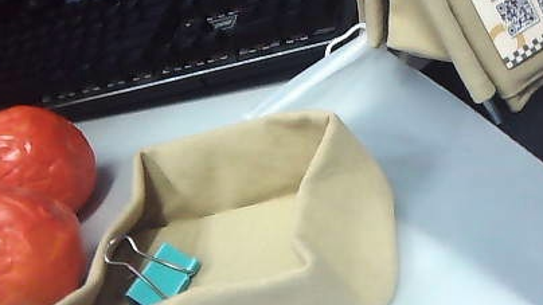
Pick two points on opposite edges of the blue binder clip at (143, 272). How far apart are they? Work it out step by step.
True span ≈ 2.7 cm
Endpoints: (130, 298), (158, 247)
Span in the image = √((158 - 130)² + (298 - 247)²) = 58 px
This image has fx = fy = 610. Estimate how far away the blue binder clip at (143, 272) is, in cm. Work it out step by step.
Distance = focal length · true span / span in the image = 610 · 2.7 / 58 = 28.4 cm
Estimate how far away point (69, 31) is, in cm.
52.6
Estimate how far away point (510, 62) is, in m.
0.31
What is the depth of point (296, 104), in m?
0.36
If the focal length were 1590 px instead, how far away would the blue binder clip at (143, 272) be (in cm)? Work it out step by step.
Distance = focal length · true span / span in the image = 1590 · 2.7 / 58 = 74.0 cm
